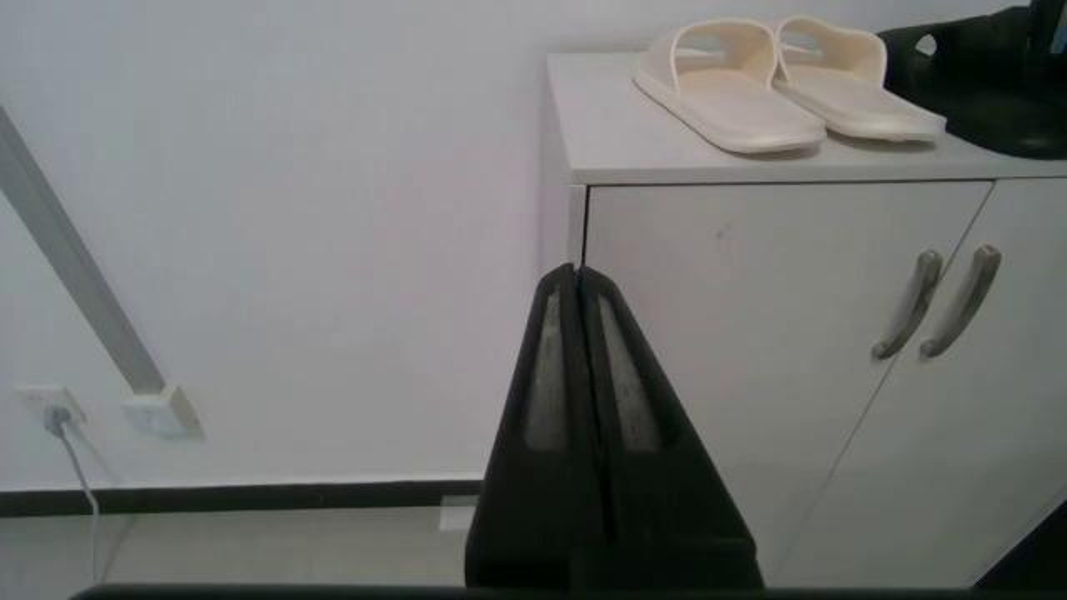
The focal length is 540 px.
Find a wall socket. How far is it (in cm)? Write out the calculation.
Pixel: (39, 397)
Edges: (22, 405), (75, 405)
Size in the image = 75 − 22 = 53 px
Real size ≈ 6.2 cm
Depth = focal length × real size ÷ size in the image = 540 × 6.2 ÷ 53 = 63.2 cm
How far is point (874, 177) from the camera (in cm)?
28.2
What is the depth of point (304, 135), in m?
0.499
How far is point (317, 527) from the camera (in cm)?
78.7
